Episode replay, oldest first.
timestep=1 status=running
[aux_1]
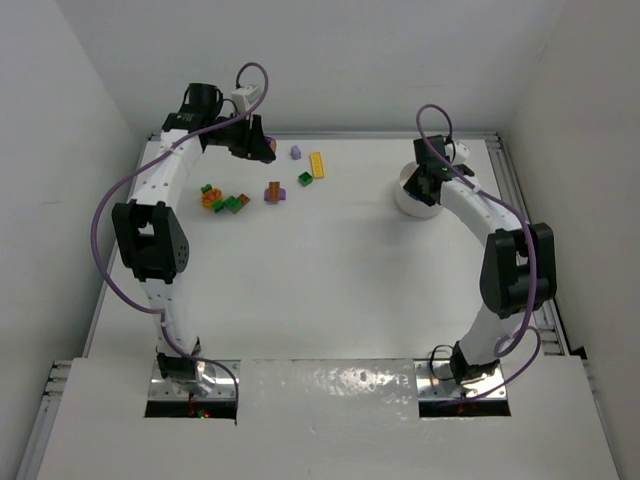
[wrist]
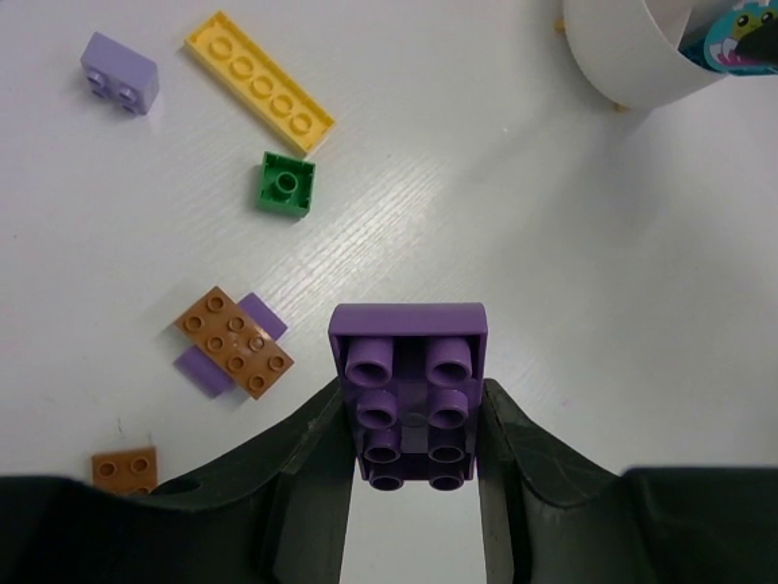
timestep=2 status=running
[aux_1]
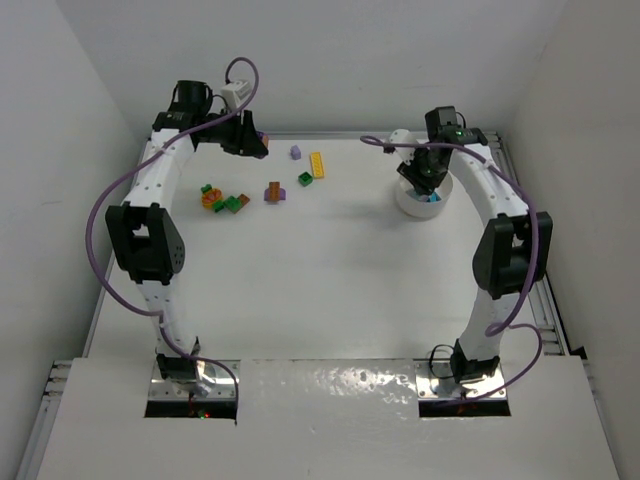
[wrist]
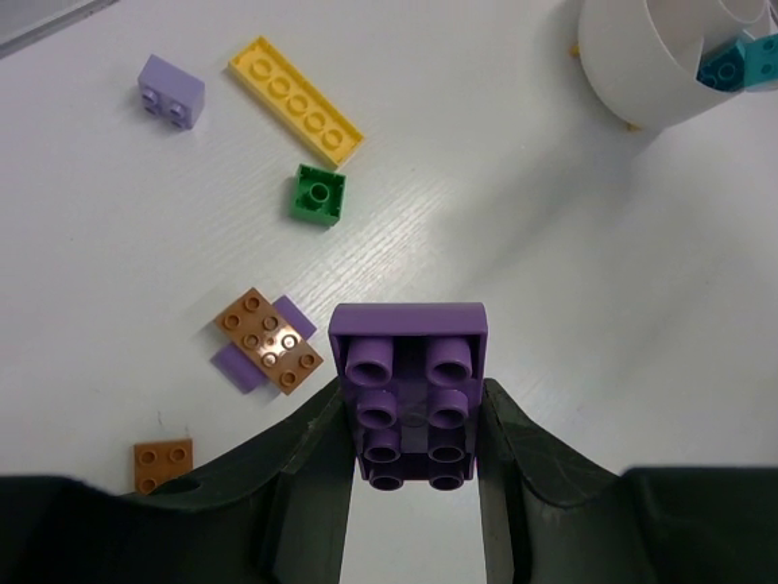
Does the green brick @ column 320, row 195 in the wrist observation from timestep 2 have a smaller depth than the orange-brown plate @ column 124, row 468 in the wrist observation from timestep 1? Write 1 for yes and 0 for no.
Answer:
0
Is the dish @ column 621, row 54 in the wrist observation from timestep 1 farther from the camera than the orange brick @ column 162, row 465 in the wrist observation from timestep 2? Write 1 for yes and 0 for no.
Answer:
1
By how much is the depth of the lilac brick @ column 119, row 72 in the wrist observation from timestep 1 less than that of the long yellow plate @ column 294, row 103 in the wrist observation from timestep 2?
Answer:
0.082 m.
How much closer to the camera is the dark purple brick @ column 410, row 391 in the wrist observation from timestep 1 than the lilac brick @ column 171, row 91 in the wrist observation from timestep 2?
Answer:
0.190 m.
